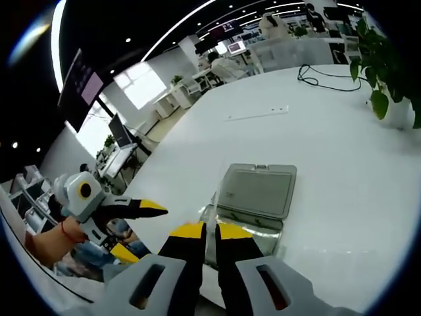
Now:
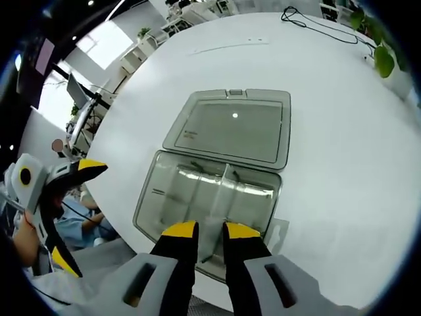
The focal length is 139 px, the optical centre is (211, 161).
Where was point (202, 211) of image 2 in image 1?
hidden
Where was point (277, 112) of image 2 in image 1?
[287, 179]
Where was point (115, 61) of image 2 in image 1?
[149, 103]
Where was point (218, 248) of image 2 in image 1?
hidden
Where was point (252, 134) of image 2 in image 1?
[270, 196]
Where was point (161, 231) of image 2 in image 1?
hidden
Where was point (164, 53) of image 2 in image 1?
[200, 112]
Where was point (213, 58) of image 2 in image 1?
[244, 128]
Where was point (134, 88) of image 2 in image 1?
[174, 141]
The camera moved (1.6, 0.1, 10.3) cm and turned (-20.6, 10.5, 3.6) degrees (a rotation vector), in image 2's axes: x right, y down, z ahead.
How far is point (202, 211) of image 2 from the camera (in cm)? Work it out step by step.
In image 1: hidden, so can't triangulate
Depth ~ 17.2 cm
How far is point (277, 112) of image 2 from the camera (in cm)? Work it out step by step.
In image 1: (287, 179)
Lens distortion: too large to triangulate
Depth ~ 15.5 cm
